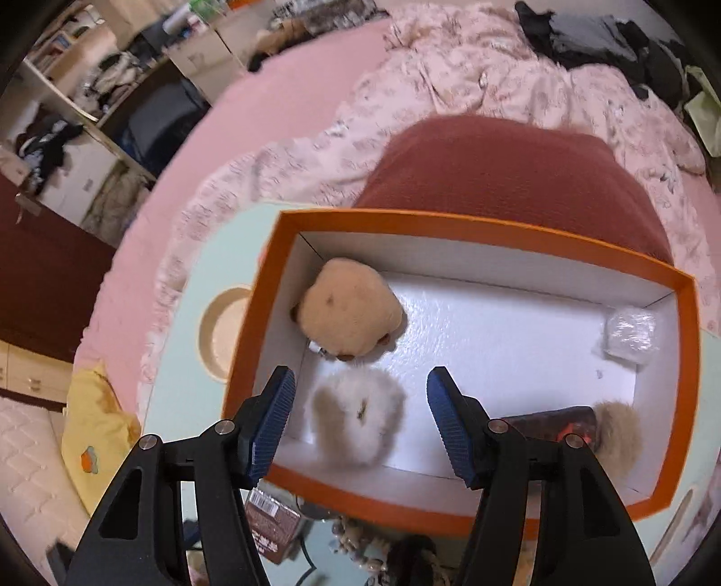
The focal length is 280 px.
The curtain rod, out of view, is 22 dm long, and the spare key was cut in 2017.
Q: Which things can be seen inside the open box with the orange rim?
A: It holds a tan plush toy, a white fluffy item, a small clear-wrapped item, a dark item and a furry tan item.
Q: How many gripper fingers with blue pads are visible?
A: There are two gripper fingers with blue pads.
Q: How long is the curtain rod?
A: The curtain rod is 22 dm long.
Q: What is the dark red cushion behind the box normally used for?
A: It is normally used to make sitting or leaning more comfortable.
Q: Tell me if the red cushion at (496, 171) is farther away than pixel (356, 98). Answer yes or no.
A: no
